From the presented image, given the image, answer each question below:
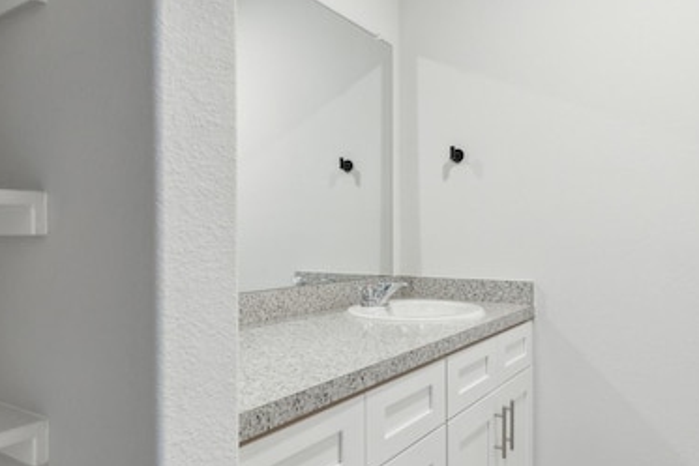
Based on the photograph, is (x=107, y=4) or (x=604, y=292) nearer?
(x=107, y=4)

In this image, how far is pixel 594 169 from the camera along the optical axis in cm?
201

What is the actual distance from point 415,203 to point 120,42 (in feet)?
5.94

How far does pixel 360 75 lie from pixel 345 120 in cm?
21

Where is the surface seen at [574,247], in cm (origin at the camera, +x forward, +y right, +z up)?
(205, 80, -5)

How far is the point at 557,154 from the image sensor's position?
207 cm

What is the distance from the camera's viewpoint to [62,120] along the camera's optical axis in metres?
0.71

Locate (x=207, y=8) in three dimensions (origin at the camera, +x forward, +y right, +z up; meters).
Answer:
(0.69, -0.17, 0.27)

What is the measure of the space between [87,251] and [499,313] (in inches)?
57.2

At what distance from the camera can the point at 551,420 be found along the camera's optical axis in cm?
209

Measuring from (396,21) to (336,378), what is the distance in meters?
1.84

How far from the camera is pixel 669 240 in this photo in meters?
1.89

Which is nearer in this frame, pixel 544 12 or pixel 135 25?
pixel 135 25

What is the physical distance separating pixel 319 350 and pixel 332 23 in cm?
131

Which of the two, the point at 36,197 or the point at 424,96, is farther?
the point at 424,96

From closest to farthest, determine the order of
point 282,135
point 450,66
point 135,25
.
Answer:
1. point 135,25
2. point 282,135
3. point 450,66

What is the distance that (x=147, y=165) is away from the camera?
24.6 inches

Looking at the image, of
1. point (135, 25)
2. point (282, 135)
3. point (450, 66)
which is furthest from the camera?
point (450, 66)

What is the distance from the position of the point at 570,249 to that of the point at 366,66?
1.07 m

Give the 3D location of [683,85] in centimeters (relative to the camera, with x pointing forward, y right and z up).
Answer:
(187, 108, 48)

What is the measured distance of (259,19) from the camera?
5.90 ft

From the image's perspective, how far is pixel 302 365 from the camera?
115 centimetres

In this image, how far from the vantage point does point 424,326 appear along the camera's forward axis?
1606 mm
